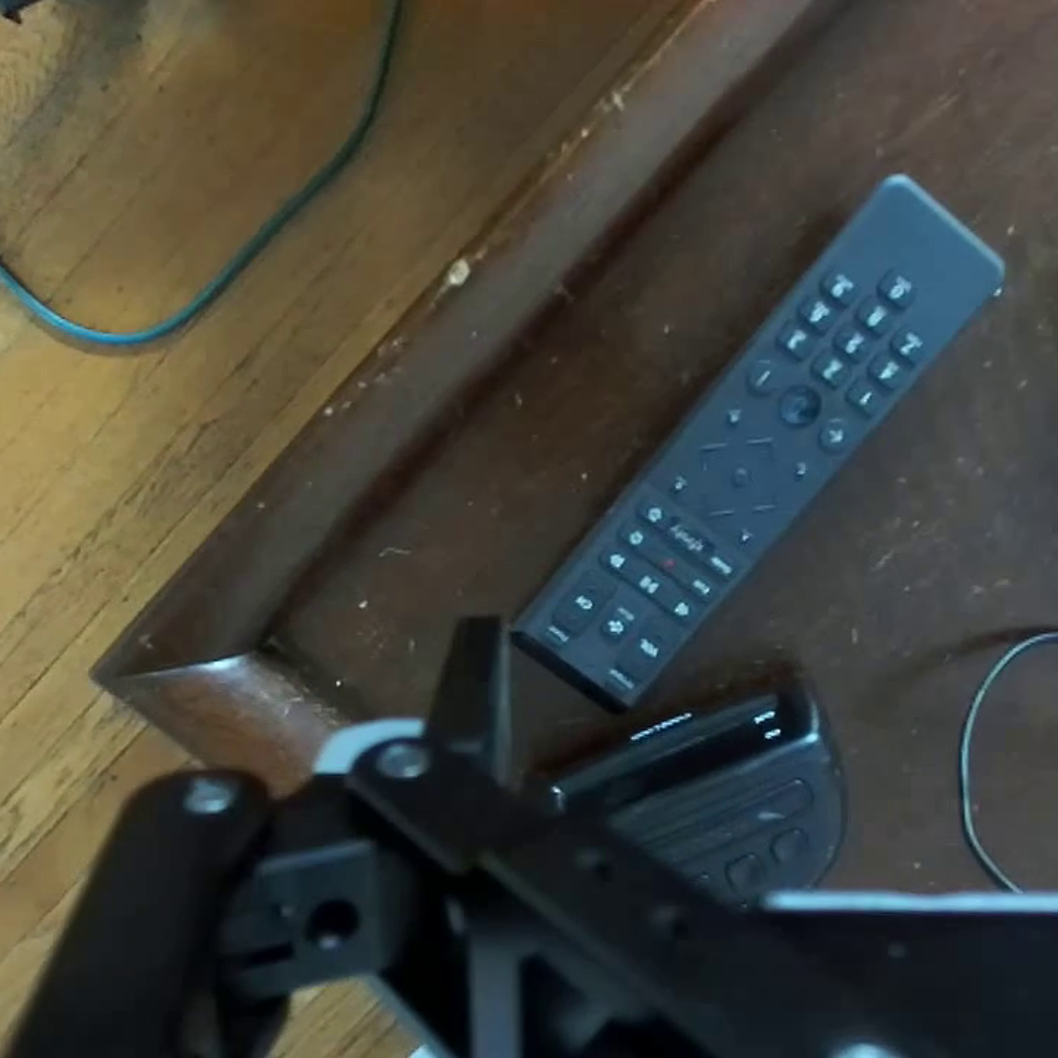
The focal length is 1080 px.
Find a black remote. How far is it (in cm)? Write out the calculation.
Location: (898, 284)
Edges: (562, 675), (954, 219)
Apparent size = sqrt((954 - 562)^2 + (675 - 219)^2) = 601 px
Actual size ≈ 17.5 cm
Distance = focal length * actual size / apparent size = 1080 * 17.5 / 601 = 31.4 cm
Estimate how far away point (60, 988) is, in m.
0.083
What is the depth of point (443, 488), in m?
0.336
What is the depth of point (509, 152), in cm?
94.4
